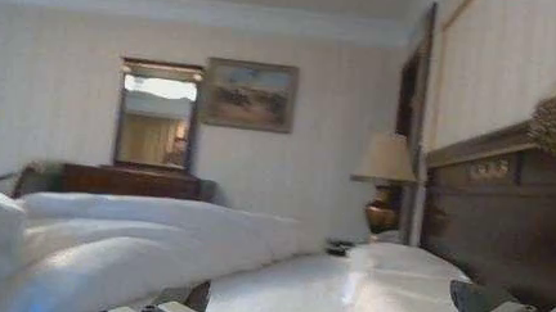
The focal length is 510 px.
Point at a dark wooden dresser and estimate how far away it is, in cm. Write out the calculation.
Pixel: (98, 180)
Opposite edges: (62, 177), (199, 185)
Size in the image = sqrt((199 - 62)^2 + (185 - 177)^2) = 137 px
Physical size ≈ 109.9 cm
Depth = focal length * physical size / size in the image = 510 * 109.9 / 137 = 409.1 cm
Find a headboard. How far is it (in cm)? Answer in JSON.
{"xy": [547, 227], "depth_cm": 128.4}
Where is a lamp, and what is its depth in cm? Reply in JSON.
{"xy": [386, 164], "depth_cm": 304.1}
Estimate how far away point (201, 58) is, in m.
4.476
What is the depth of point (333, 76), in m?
4.466
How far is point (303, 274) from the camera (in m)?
1.946
